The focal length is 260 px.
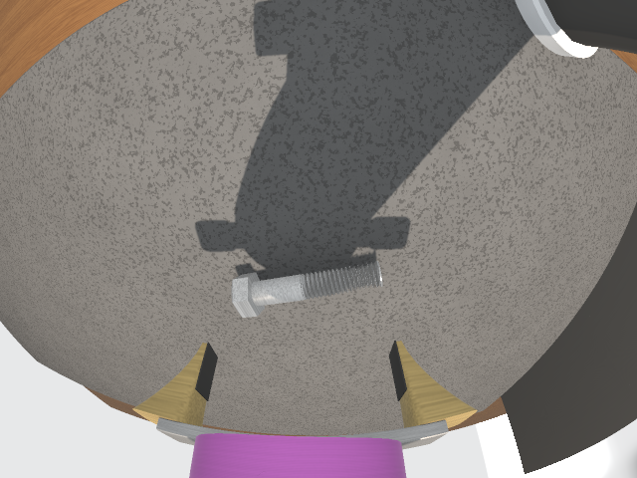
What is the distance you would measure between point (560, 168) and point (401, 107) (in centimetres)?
15.6

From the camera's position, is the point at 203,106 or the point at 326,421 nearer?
the point at 203,106

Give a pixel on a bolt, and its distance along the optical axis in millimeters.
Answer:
(299, 287), 183 millimeters

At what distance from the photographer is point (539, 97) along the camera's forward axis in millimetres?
118

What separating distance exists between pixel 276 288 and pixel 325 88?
13.7 centimetres

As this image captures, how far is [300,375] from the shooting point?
308 mm

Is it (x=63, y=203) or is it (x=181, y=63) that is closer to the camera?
(x=181, y=63)

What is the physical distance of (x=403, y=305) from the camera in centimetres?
22.8

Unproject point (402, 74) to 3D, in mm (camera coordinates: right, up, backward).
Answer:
(48, 94, -123)

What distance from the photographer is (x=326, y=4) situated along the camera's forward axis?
3.99 inches

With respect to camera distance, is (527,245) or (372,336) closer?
(527,245)

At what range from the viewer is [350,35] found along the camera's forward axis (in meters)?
0.112

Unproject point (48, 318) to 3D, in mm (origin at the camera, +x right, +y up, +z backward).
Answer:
(-520, -152, -293)

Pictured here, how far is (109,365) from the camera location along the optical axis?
1.181ft

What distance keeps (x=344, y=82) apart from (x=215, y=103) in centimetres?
7.6

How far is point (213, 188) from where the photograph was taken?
16.4cm

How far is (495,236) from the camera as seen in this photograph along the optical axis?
0.185m

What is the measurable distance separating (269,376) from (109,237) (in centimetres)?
25.6
